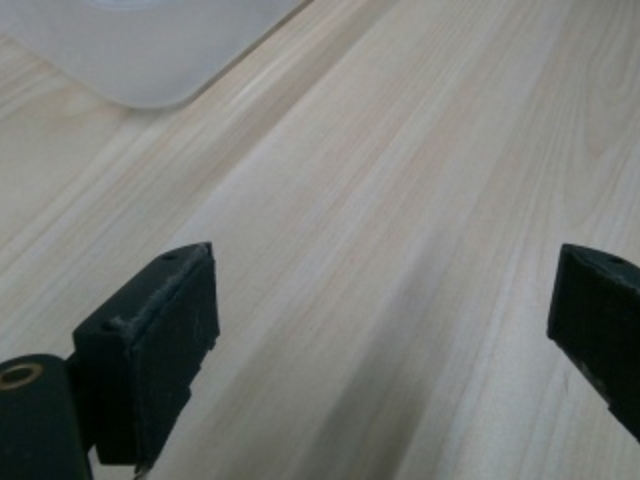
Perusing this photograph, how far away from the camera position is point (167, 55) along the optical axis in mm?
176

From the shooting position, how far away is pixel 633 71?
0.713 ft

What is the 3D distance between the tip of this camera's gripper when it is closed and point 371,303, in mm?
34

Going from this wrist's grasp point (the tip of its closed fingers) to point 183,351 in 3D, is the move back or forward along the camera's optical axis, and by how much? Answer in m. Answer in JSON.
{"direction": "back", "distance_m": 0.035}

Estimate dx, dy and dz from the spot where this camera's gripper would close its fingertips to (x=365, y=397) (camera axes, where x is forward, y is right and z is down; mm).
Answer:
(18, -3, 40)

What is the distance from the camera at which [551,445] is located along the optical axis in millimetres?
130

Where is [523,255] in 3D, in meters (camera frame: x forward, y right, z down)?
(0.159, 0.077, 0.006)

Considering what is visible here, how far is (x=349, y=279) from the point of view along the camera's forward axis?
14.6 cm

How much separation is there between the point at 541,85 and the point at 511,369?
14.0 cm

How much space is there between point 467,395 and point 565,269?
0.064m

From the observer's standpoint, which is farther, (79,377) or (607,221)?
(607,221)

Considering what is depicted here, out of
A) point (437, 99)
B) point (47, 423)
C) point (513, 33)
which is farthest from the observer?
point (513, 33)

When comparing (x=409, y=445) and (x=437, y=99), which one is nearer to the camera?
(x=409, y=445)

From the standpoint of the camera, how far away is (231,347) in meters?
0.132

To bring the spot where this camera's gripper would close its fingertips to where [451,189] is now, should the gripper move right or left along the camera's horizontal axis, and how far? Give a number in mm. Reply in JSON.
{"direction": "right", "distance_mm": 35}

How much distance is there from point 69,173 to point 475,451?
0.158 metres

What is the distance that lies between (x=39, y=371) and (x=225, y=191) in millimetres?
98

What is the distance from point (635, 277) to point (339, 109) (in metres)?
0.130

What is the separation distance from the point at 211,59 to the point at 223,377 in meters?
0.124

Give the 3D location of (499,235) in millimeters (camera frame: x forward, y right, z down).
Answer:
(162, 68, -2)

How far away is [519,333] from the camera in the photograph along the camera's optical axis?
0.477ft

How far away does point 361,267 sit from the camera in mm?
149

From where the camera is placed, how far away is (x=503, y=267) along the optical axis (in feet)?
0.511

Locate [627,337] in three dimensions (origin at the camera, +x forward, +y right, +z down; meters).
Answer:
(0.072, 0.054, 0.017)

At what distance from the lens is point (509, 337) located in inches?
5.68

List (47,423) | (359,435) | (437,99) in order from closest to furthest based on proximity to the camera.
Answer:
(47,423) → (359,435) → (437,99)

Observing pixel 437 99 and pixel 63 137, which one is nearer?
pixel 63 137
